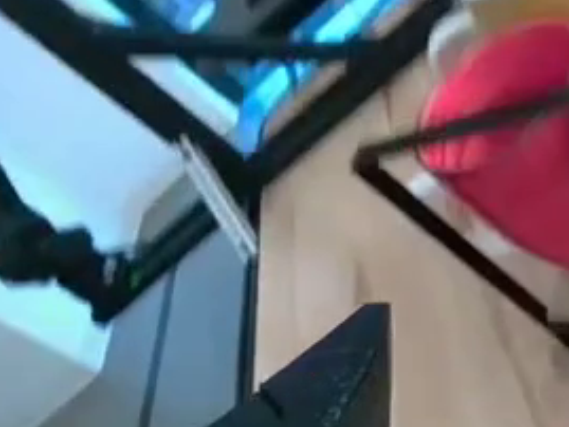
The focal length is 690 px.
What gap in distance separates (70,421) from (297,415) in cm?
353.8

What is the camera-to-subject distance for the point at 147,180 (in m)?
3.886

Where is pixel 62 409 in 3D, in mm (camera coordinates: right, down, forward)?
(-1028, 934, 3535)

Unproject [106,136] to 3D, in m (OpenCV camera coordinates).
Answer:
(-0.876, -0.394, 3.743)

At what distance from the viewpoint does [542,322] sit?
1.052ft

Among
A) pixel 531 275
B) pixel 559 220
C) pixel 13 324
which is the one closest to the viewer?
pixel 559 220

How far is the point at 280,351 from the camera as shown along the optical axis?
57.7 centimetres

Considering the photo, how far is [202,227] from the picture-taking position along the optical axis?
841mm

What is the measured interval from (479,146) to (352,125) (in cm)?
46.9

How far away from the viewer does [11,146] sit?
3.722 meters

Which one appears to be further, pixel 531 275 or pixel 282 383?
pixel 531 275

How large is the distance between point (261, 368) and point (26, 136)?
3389 millimetres

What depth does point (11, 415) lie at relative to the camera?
11.690 feet

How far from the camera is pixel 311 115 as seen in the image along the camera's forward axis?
804 mm

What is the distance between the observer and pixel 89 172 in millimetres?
3820

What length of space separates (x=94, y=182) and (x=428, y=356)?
358.9cm

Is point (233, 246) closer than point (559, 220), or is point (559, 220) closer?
point (559, 220)

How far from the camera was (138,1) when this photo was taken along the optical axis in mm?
3411

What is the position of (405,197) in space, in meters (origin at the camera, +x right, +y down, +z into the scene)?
(0.050, -0.006, 0.276)

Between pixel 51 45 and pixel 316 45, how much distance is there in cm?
25.4

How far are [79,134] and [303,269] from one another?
3.289m

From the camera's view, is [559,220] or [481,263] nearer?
[559,220]

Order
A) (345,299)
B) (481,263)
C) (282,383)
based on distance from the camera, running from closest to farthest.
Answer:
(282,383), (481,263), (345,299)
